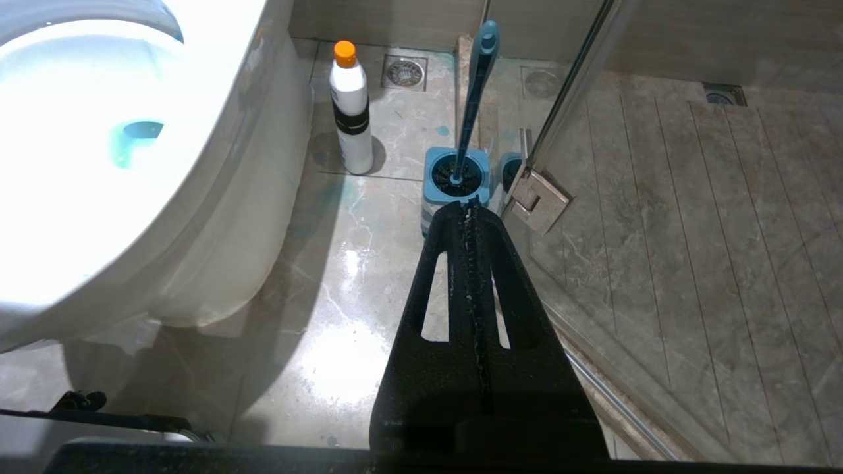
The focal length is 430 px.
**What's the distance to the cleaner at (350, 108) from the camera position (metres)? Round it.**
The cleaner at (350, 108) sits about 0.68m away.

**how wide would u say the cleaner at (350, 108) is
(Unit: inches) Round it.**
2in, roughly.

